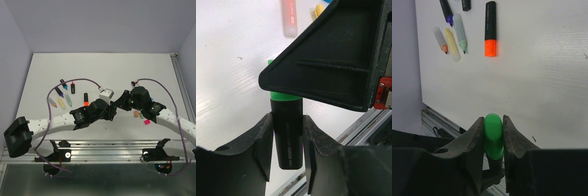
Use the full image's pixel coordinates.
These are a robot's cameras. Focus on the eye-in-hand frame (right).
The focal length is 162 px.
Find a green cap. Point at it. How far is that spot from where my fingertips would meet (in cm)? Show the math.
Where the fingertips would meet: at (494, 120), depth ≈ 14.9 cm
Green cap: at (493, 137), depth ≈ 12.5 cm
Ahead = object depth - fingertip depth = 12.5 - 14.9 = -2.4 cm
Right of the fingertips ≈ 0.0 cm
Down from the fingertips ≈ 1.0 cm
Straight-line distance = √(ahead² + right² + down²) = √((-2.4)² + 0.0² + 1.0²) = 2.6 cm
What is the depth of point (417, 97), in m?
0.70
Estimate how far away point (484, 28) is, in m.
0.35
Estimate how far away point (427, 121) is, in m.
0.68
